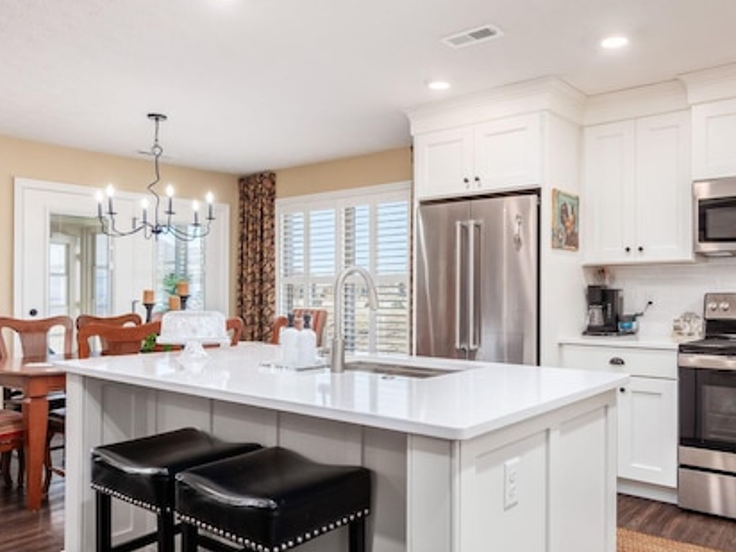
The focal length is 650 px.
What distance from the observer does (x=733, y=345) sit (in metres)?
3.30

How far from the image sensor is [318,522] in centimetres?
172

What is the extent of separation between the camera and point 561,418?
1.83 m

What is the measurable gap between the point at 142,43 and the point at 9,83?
3.81 ft

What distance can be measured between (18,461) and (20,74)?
2519mm

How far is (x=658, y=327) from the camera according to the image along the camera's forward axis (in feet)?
13.3

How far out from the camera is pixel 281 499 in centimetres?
163

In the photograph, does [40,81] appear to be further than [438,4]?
Yes

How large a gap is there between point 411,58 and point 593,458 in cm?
238

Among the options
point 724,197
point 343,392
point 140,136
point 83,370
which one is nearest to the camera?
point 343,392

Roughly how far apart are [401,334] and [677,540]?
2.88 m

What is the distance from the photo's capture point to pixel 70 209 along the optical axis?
18.7 ft

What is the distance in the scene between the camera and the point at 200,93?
422 cm

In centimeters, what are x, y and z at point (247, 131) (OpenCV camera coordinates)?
(-91, -110, 513)

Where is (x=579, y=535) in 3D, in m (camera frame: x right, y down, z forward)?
(0.67, 0.82, 1.95)

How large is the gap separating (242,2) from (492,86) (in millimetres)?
1648

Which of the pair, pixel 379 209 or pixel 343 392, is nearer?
pixel 343 392

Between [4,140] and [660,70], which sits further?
[4,140]

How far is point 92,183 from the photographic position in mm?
5878

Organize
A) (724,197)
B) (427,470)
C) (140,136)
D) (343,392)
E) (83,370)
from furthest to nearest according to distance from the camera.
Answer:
(140,136) > (724,197) > (83,370) > (343,392) > (427,470)

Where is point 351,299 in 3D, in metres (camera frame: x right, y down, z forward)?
(-0.14, 0.22, 5.81)

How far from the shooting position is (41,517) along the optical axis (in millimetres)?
3457

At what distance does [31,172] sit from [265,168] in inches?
79.6
